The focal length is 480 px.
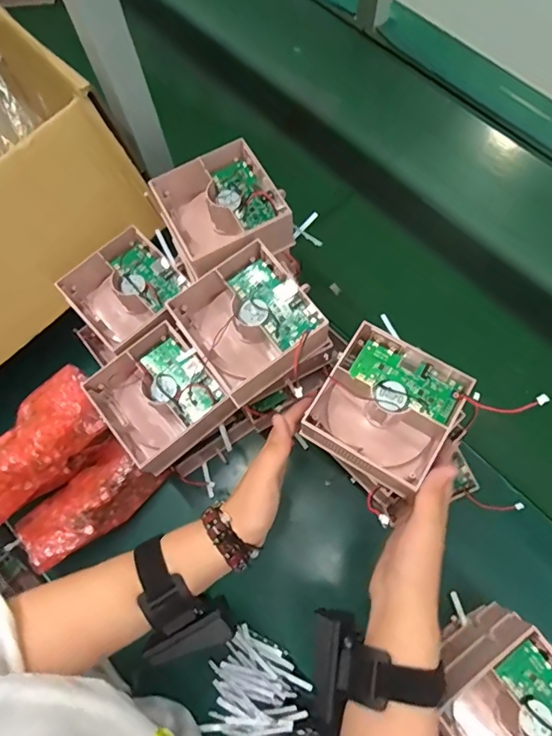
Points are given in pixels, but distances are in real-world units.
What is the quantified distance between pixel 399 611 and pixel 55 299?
0.445 meters

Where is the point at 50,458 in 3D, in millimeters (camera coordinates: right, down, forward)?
(-228, 92, 490)

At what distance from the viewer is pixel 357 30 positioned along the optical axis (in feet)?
2.426

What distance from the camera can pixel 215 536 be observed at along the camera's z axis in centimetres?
36.0

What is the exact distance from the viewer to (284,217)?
0.428 m

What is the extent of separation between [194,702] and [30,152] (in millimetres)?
550

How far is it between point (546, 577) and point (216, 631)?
14.78 inches

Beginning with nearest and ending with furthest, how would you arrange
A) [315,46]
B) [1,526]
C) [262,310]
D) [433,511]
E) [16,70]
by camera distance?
[433,511] → [262,310] → [1,526] → [16,70] → [315,46]

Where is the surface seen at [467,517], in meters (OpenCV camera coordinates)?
(0.221, 0.172, 0.557)

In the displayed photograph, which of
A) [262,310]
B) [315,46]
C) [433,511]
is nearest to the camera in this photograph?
[433,511]

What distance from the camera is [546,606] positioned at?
0.529 meters

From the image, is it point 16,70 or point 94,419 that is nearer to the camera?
point 94,419

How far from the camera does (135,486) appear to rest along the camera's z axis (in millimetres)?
527

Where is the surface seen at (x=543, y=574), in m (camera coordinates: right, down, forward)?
(0.293, 0.227, 0.531)

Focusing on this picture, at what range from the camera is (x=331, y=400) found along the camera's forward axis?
41.8 cm

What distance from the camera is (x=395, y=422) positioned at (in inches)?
16.06

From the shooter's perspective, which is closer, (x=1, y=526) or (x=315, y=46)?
(x=1, y=526)

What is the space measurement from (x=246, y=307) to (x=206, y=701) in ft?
1.260

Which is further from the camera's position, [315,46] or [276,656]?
[315,46]

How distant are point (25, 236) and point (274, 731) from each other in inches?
20.78

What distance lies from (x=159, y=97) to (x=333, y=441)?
2.245 feet

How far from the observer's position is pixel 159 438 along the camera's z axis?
46.3cm

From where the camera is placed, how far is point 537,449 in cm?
57.8
